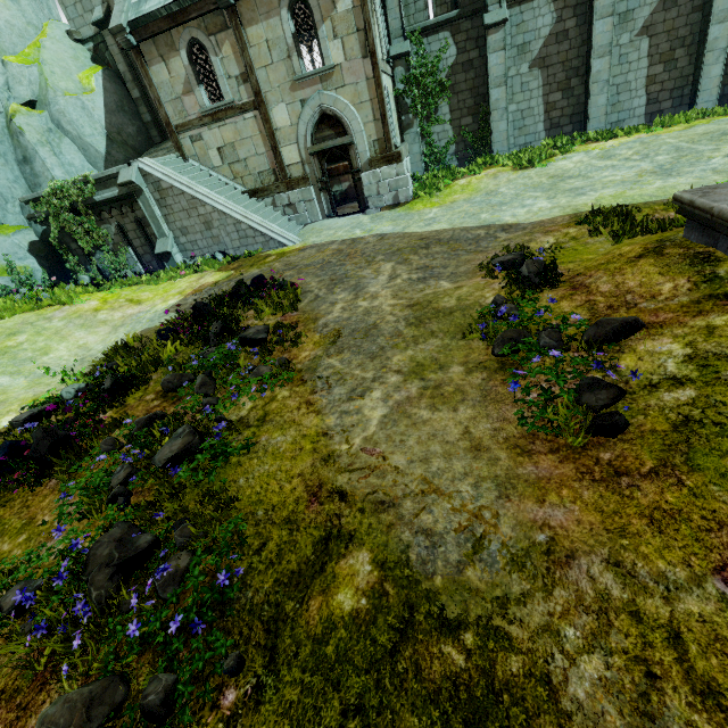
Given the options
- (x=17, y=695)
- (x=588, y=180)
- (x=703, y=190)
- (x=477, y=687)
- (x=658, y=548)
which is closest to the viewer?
(x=477, y=687)

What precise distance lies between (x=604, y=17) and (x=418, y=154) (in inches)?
306

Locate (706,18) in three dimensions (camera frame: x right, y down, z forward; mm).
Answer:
(12175, -12256, 12922)

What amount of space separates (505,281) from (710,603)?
17.7ft

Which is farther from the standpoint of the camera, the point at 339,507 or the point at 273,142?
the point at 273,142

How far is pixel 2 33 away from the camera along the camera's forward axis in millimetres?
15094

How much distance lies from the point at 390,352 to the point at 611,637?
3969 millimetres

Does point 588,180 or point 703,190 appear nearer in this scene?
point 703,190

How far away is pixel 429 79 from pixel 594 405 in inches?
683

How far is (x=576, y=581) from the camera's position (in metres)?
2.49

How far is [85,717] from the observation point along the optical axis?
7.70 ft

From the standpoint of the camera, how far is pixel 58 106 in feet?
50.5

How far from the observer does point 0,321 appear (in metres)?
10.3

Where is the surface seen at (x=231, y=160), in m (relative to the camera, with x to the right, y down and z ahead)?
(-5.29, -8.11, 14.54)

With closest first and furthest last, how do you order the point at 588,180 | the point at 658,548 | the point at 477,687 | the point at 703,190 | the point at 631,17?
the point at 477,687 < the point at 658,548 < the point at 703,190 < the point at 588,180 < the point at 631,17

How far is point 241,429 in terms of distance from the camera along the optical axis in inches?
190

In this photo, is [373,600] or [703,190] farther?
[703,190]

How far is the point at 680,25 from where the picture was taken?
527 inches

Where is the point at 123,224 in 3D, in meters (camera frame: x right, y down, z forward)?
(-9.41, -5.45, 14.24)

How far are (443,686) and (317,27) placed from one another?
52.8 ft

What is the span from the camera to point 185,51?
12695 millimetres

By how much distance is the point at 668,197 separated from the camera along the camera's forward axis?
823 cm

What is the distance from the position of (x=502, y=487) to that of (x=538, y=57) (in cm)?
1843
